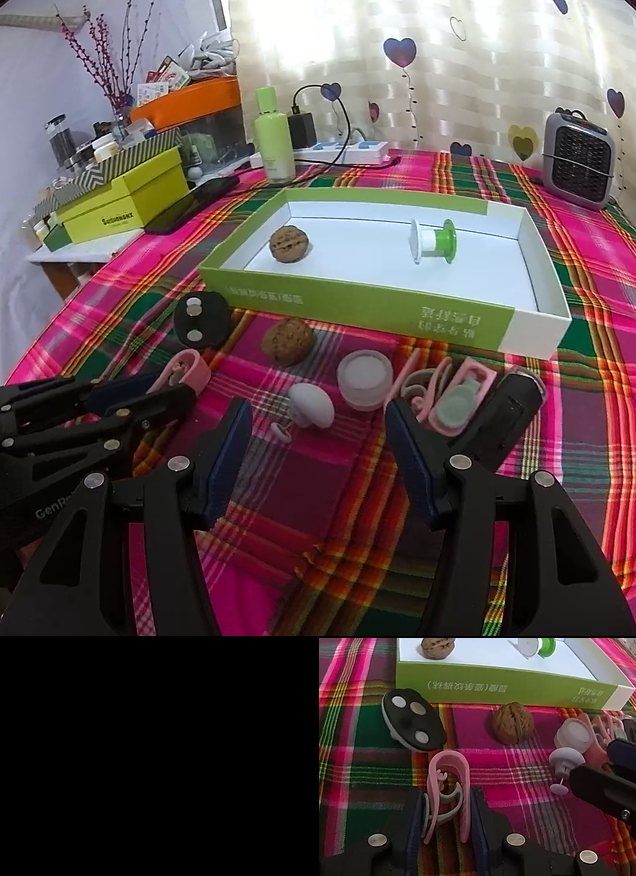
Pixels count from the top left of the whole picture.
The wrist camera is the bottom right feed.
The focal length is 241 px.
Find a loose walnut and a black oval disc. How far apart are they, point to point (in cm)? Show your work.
Loose walnut: pixel (512, 723), depth ≈ 15.2 cm
Black oval disc: pixel (413, 725), depth ≈ 13.8 cm
Offset in the image plane ≈ 6.2 cm
Depth offset = 15.2 - 13.8 = 1.4 cm
Distance = sqrt(offset in the image plane^2 + depth offset^2) = sqrt(6.2^2 + 1.4^2) = 6.4 cm
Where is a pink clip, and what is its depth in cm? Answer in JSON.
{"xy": [465, 781], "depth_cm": 11.9}
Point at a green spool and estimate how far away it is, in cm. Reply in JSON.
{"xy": [535, 644], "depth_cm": 22.7}
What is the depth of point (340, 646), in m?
0.213
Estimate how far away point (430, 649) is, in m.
0.200
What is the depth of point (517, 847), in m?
0.072
